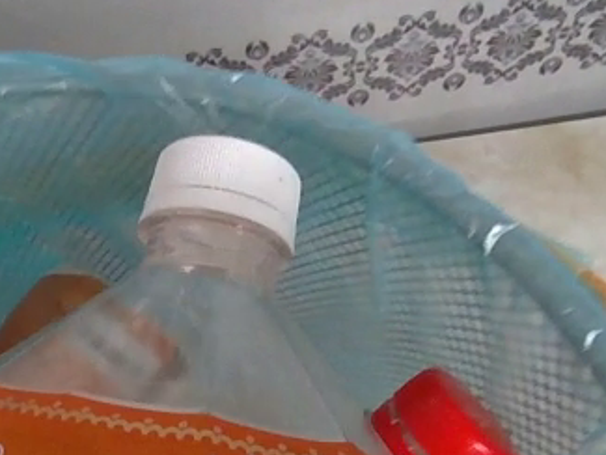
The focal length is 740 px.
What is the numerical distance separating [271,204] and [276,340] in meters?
0.02

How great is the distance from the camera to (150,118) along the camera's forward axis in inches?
6.88

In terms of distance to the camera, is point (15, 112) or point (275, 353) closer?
point (275, 353)

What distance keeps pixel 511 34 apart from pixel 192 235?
0.37 metres

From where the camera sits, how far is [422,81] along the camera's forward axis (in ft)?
1.53

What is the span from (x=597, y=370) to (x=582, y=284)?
17 mm

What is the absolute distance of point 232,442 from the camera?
0.10 meters

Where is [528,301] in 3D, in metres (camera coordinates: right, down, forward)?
(0.045, 0.015, 0.154)

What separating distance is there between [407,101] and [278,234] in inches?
14.54

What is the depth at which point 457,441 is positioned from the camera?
14.3 cm

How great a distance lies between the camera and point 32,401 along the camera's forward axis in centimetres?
9.8

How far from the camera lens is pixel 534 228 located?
47.1 centimetres

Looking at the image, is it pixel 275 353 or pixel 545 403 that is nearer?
pixel 275 353

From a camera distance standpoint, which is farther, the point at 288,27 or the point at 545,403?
the point at 288,27

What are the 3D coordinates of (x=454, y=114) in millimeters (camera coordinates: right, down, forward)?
(97, -73, 501)

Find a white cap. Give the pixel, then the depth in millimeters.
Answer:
(222, 185), 125 millimeters

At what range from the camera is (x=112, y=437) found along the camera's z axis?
9.2 centimetres

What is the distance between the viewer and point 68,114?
0.17m
